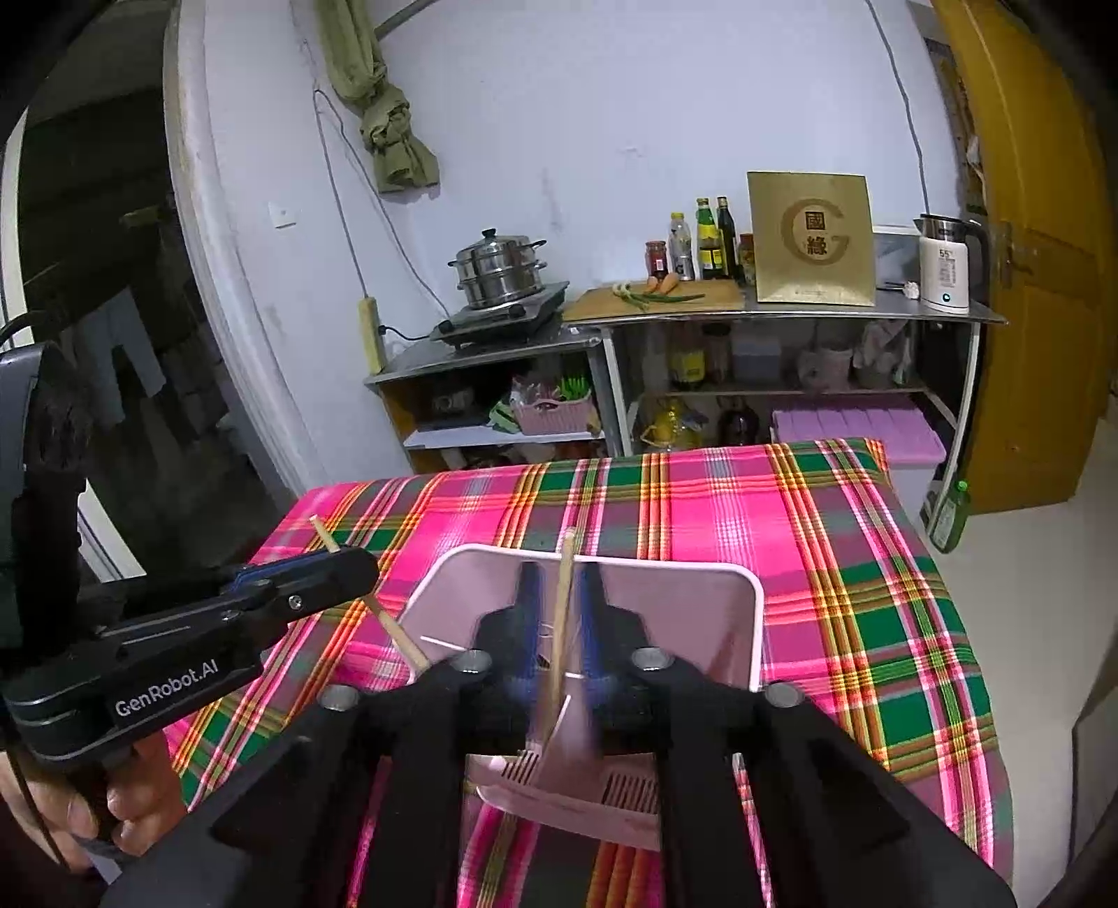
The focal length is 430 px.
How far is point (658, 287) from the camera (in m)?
1.050
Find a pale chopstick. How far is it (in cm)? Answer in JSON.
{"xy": [405, 645], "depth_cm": 17.0}
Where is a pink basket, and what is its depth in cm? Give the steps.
Pixel: (545, 418)
Opposite edges: (517, 422), (594, 411)
Apparent size = sqrt((594 - 517)^2 + (422 - 411)^2) = 78 px
Real size: about 21.9 cm
Depth = focal length * real size / apparent size = 430 * 21.9 / 78 = 120.7 cm
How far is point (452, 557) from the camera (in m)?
0.204
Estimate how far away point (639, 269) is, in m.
1.272
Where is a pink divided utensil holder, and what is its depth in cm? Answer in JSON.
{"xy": [700, 612], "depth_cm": 17.0}
